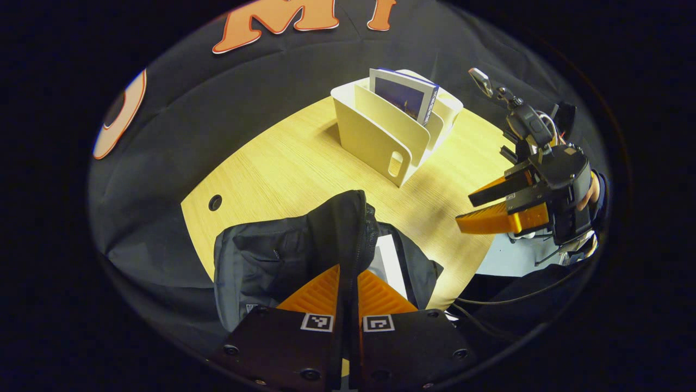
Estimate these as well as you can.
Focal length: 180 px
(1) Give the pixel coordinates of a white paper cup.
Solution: Not visible.
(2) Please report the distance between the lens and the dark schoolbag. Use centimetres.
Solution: 29.0
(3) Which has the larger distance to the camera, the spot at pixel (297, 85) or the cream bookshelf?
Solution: spot at pixel (297, 85)
